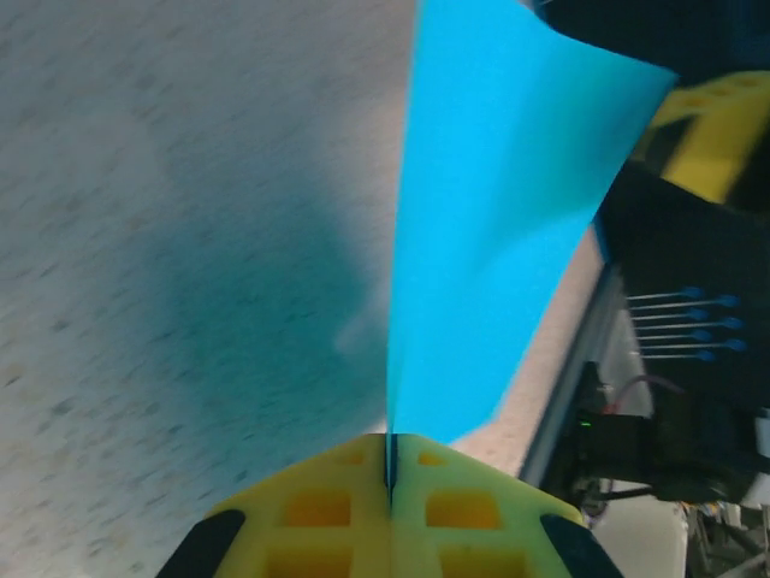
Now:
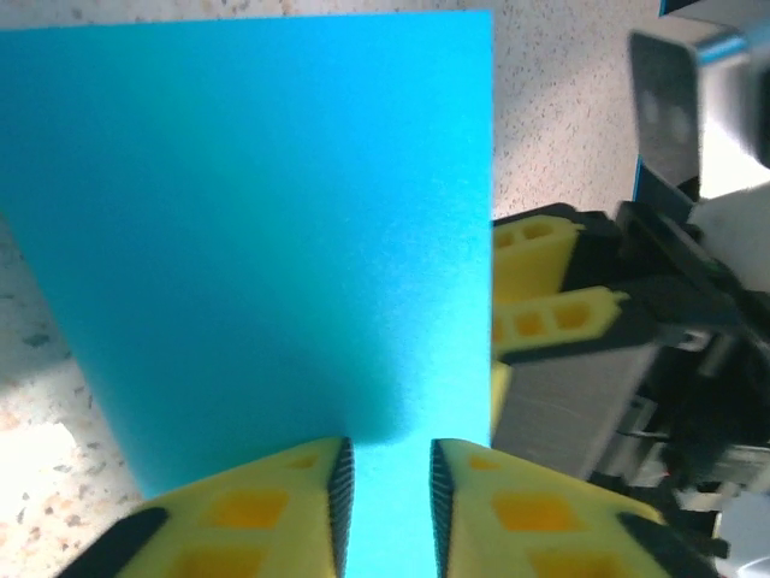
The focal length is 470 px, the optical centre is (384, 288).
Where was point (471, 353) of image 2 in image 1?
moved
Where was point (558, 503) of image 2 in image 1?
on the gripper
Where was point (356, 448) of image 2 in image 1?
moved
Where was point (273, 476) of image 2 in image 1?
on the gripper
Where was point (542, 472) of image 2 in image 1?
on the gripper
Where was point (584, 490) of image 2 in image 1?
on the gripper
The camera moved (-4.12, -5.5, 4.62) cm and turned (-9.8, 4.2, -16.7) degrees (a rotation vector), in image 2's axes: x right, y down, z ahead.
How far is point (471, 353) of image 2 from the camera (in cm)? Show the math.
Match in image 1: it moved, so can't triangulate
Depth ≈ 9.0 cm
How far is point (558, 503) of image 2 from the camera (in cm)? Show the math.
Match in image 1: it moves with the camera, so can't triangulate
Depth ≈ 6.7 cm
